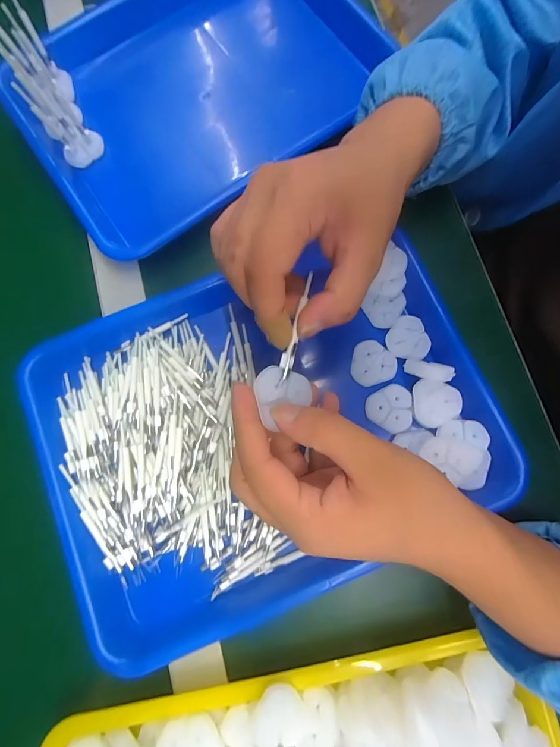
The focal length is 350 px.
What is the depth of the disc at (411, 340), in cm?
28.8
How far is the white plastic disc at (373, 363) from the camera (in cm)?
28.6
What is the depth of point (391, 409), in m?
0.28
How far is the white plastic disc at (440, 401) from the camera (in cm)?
27.1
